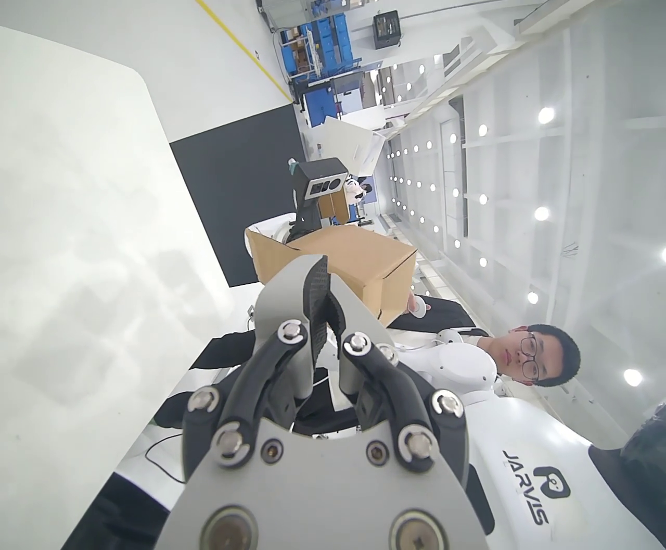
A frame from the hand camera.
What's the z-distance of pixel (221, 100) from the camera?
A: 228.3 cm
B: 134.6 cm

A

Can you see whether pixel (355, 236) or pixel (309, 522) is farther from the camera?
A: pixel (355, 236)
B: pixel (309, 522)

A

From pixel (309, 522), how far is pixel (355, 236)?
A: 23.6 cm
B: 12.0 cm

A

